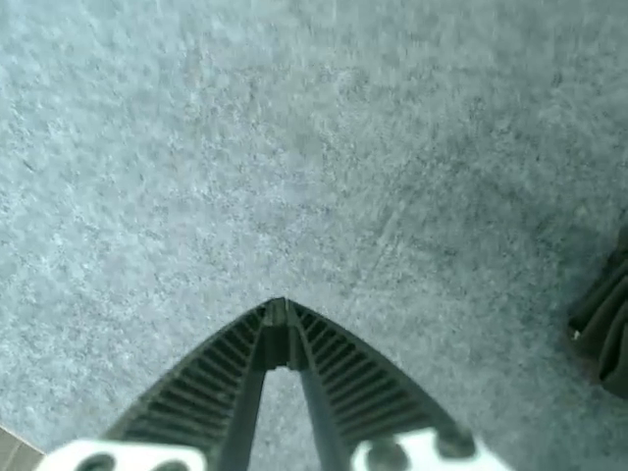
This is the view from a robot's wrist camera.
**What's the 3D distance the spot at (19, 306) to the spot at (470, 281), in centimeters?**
28.3cm

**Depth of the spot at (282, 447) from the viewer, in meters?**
0.273m

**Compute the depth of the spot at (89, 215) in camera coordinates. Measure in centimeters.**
27.9cm

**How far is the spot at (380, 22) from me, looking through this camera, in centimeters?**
26.0cm

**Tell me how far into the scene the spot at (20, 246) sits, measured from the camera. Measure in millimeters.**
283mm

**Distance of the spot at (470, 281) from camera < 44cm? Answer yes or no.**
yes

